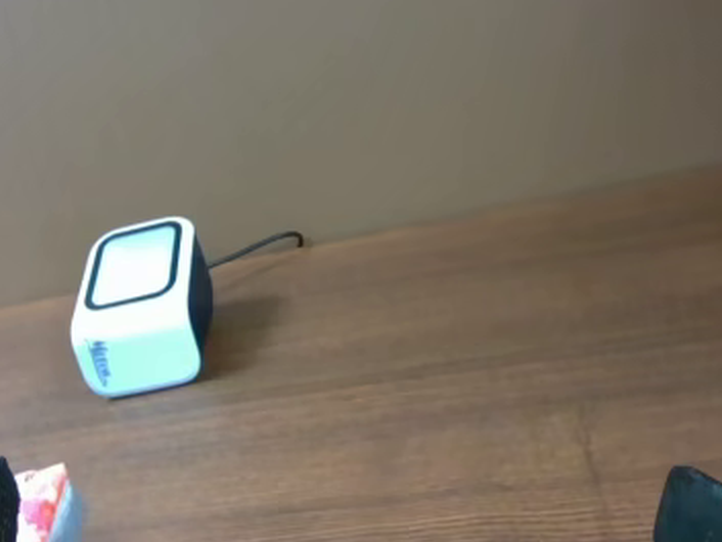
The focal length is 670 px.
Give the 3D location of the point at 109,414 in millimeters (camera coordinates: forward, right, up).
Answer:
(467, -179, -102)

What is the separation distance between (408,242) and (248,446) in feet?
0.863

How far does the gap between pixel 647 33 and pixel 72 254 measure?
57.3cm

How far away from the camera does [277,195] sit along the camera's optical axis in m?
0.629

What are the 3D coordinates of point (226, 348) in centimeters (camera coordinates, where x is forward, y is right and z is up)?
(51.1, -10.5, -6.0)

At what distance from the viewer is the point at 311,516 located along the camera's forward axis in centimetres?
34.3

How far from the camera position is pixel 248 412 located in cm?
43.3

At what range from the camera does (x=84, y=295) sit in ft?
1.590

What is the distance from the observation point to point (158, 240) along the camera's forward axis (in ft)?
1.680

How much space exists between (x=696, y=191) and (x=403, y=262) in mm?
251

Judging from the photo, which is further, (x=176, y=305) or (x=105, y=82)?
(x=105, y=82)

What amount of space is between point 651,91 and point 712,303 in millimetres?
234

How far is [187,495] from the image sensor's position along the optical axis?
1.232ft

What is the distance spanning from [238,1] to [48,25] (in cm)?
17.1

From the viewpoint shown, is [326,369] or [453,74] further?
[453,74]

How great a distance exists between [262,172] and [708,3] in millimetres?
402

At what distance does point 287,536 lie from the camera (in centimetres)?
33.4

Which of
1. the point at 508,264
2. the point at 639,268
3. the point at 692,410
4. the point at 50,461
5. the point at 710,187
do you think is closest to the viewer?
the point at 692,410

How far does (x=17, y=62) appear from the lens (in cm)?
57.5

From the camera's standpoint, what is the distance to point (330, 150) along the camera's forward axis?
23.85 inches

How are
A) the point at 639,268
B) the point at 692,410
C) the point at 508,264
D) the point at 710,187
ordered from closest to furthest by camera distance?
1. the point at 692,410
2. the point at 639,268
3. the point at 508,264
4. the point at 710,187

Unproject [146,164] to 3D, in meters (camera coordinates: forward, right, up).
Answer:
(0.618, -0.204, 0.101)

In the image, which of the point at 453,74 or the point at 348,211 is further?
the point at 348,211
